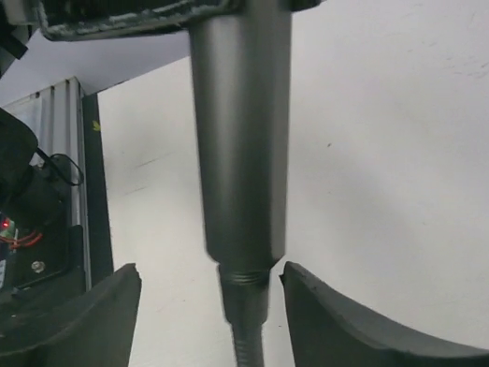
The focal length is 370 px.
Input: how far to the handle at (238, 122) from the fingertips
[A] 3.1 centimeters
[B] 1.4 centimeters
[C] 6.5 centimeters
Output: C
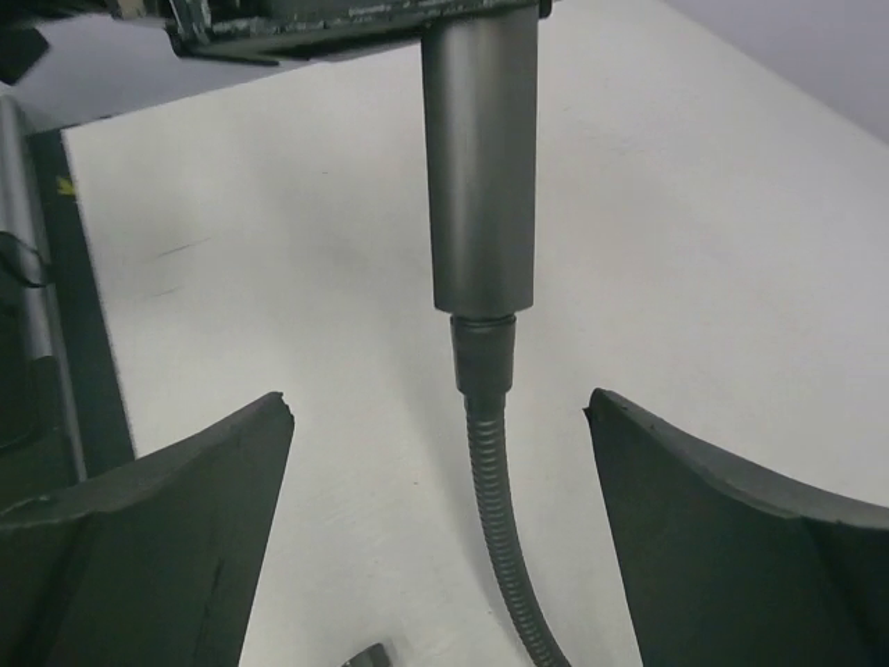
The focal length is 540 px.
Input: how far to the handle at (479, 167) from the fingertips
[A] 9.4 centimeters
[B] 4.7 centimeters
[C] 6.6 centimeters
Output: C
